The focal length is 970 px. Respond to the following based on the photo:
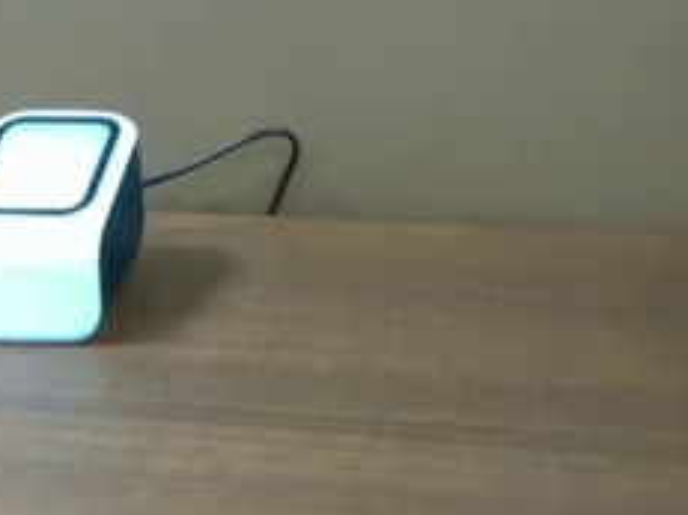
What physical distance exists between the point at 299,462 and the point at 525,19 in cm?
30.8

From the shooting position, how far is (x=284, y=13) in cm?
59.5

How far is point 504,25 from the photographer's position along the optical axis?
22.71 inches

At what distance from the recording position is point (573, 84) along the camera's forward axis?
58.6cm

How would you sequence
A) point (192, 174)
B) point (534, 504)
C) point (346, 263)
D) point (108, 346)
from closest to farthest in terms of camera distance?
1. point (534, 504)
2. point (108, 346)
3. point (346, 263)
4. point (192, 174)

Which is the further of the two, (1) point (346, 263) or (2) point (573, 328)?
(1) point (346, 263)

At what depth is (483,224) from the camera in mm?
629

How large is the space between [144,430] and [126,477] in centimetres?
3.3

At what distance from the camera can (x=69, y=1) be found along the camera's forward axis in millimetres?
612

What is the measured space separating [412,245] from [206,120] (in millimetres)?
159

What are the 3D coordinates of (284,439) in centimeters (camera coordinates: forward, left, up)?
(42.8, 2.5, -8.0)

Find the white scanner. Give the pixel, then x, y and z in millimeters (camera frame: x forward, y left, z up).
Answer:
[37,227], at (493, 152, 15)

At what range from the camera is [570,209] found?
2.051 feet

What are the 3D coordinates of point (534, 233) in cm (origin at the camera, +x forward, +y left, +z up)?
(61.5, -12.3, 1.5)

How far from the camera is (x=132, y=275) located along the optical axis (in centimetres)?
57.5

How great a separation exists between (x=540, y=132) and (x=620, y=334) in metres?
0.16

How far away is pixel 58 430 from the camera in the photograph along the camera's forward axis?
1.449 ft
